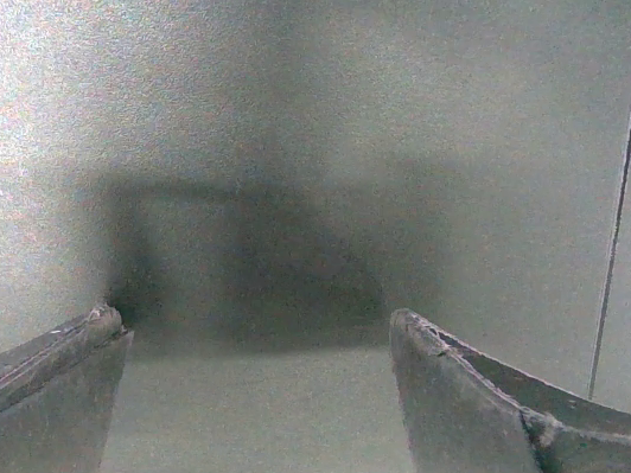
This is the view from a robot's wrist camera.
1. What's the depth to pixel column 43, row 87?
roughly 12 cm
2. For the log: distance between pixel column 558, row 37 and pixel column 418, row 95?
roughly 4 cm
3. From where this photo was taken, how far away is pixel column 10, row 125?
roughly 12 cm
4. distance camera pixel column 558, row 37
roughly 13 cm
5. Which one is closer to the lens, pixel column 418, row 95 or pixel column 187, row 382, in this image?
pixel column 418, row 95
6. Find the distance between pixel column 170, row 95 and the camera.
roughly 12 cm
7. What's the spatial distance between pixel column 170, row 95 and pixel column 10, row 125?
roughly 4 cm
